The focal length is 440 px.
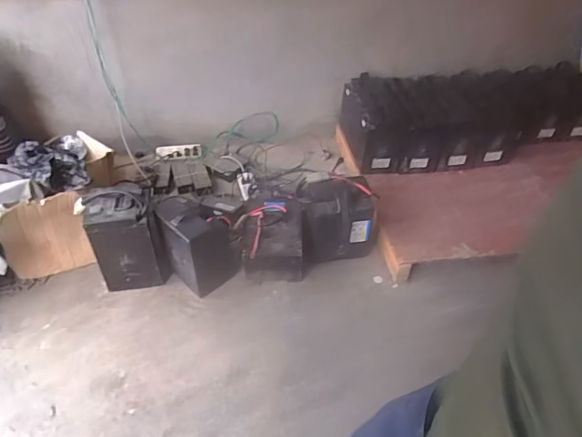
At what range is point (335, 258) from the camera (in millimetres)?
1673

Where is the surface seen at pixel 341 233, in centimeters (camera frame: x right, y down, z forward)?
(18.3, 5.4, 160.1)

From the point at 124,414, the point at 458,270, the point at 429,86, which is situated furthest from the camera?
the point at 429,86

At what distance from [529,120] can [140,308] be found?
6.208ft

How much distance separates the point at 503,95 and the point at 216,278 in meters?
1.584

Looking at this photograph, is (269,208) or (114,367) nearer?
(114,367)

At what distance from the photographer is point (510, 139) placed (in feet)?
6.604

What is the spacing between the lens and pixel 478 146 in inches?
77.53

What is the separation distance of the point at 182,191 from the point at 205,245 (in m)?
0.606

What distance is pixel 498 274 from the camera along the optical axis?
1.572m

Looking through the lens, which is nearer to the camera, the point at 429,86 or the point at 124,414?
the point at 124,414

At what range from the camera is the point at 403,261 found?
1.591 m

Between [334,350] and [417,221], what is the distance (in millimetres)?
637

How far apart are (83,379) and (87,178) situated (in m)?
0.653

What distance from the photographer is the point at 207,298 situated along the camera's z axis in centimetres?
156.5

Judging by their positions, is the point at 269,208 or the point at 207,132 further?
the point at 207,132

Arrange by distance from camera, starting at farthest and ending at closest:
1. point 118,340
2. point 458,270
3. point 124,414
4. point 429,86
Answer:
point 429,86
point 458,270
point 118,340
point 124,414

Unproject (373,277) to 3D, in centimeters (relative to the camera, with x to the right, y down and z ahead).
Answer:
(31.1, 22.3, 166.2)

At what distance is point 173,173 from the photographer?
2064 mm

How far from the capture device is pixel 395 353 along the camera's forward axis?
1.463 m

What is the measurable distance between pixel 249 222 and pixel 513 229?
1008mm

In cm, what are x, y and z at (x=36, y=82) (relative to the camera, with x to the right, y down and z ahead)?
(-106.6, -57.0, 184.5)

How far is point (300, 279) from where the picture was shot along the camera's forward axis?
163.8 cm
